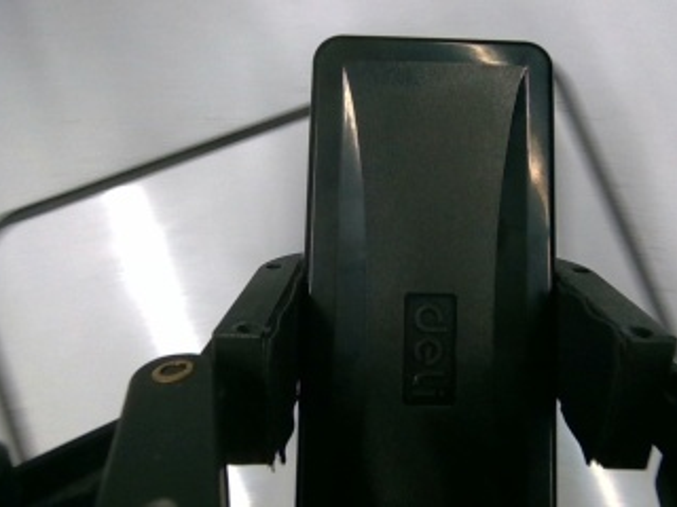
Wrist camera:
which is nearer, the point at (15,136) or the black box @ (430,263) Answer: The black box @ (430,263).
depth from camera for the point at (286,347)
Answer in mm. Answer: 70 mm.
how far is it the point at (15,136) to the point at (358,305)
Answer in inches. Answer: 4 in.
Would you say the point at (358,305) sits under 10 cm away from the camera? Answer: Yes.
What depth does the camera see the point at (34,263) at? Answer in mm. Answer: 121 mm.
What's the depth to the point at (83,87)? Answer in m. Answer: 0.13 m.
